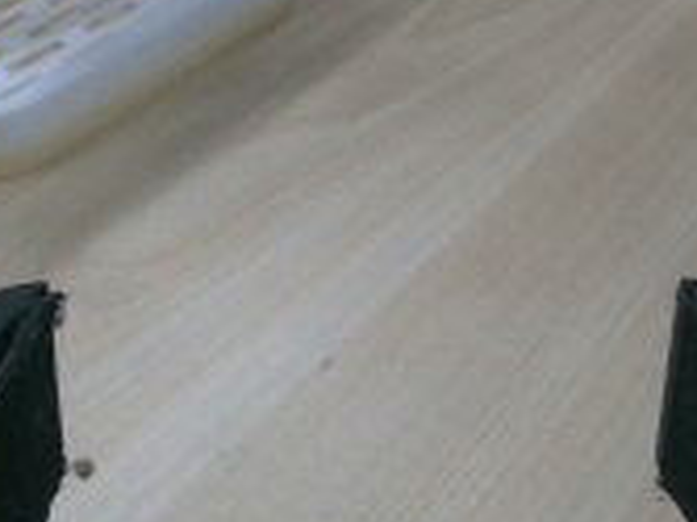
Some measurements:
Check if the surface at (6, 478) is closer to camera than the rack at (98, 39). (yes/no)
yes
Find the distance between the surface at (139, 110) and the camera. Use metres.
about 0.282 m
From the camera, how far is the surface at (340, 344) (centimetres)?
about 23.9 cm
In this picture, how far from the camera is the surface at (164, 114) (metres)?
about 0.283 m
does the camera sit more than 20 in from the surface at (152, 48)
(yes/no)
no
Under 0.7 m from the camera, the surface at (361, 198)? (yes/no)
yes
